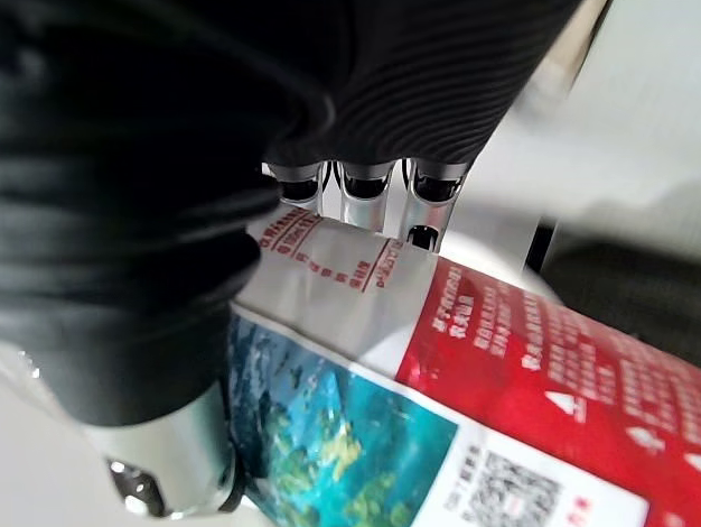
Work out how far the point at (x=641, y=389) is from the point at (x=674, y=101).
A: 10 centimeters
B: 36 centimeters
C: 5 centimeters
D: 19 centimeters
B
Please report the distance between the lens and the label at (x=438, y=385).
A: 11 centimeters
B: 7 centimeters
B
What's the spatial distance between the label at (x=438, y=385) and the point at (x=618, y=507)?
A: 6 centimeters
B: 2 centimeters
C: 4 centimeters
C
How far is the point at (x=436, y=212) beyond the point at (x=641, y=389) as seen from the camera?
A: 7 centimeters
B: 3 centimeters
A
